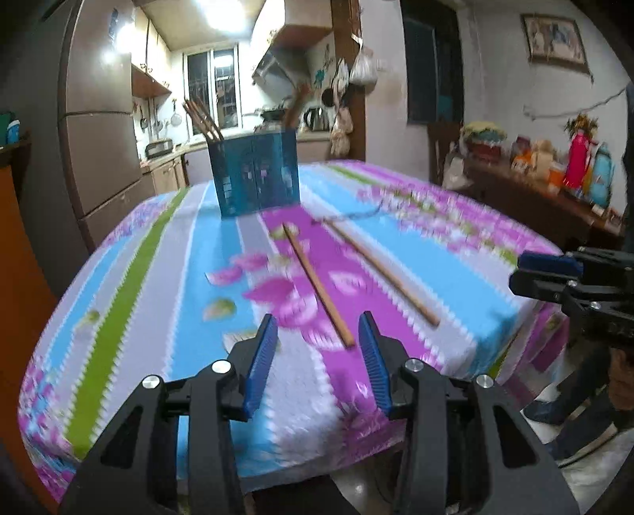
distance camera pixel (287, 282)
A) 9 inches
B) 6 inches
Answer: A
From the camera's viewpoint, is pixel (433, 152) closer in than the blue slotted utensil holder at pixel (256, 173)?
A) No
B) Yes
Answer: A
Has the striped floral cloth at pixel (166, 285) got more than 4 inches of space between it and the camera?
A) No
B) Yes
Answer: B
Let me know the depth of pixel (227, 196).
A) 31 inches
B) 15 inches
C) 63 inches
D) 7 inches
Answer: B
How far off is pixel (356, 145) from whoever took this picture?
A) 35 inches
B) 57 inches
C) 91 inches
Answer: B
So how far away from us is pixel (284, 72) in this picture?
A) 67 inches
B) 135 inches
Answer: A
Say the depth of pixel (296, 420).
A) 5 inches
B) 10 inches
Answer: A
